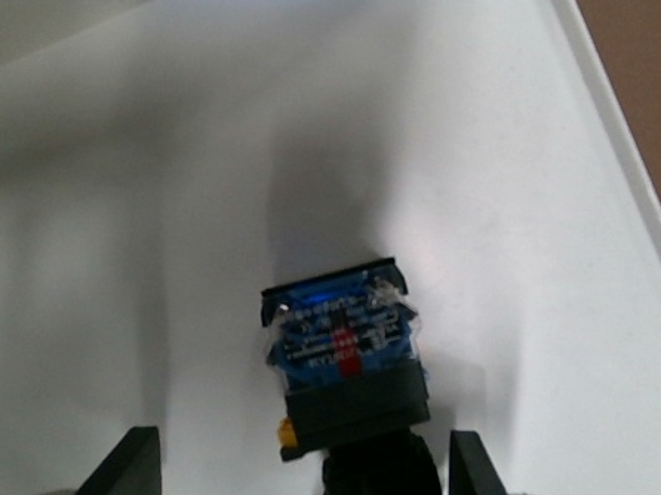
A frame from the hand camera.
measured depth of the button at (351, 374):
13.4 centimeters
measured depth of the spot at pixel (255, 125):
16.0 centimeters
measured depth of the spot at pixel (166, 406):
16.4 centimeters
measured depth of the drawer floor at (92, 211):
16.2 centimeters
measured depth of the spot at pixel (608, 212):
16.1 centimeters
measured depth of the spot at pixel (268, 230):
16.2 centimeters
